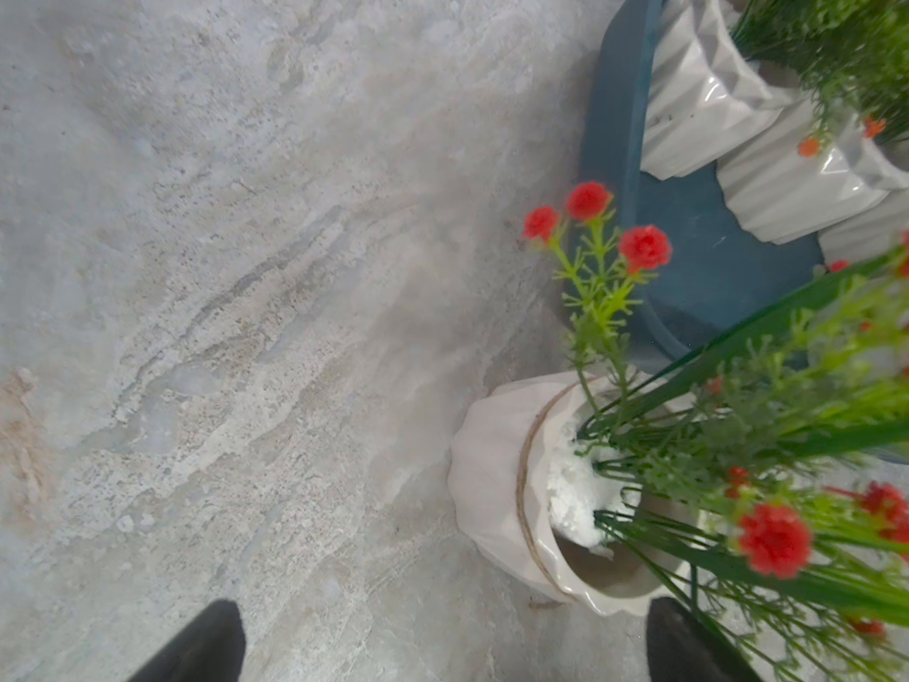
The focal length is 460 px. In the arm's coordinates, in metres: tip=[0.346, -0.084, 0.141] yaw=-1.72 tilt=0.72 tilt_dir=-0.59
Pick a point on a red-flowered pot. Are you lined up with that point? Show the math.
Red-flowered pot: pixel (509, 486)
Spot straight below the gripper: (346, 520)
Error right in the image: about 0.051 m
Error up in the image: about 0.018 m
Image right, in the arm's axes = (cos(yaw), sin(yaw)) = (cos(-1.72), sin(-1.72)) = (-0.149, -0.989)
Image up, in the arm's axes = (-sin(yaw), cos(yaw)) = (0.989, -0.149)
Move = error right * image right + error up * image up = 0.051 * (-0.149, -0.989) + 0.018 * (0.989, -0.149) = (0.010, -0.053) m
New position = tip + move = (0.346, -0.084) + (0.010, -0.053) = (0.356, -0.137) m
Length of the move = sqrt(0.010^2 + (-0.053)^2) = 0.054 m
Lined up (within 0.02 m)? 0.054 >= 0.02, so no
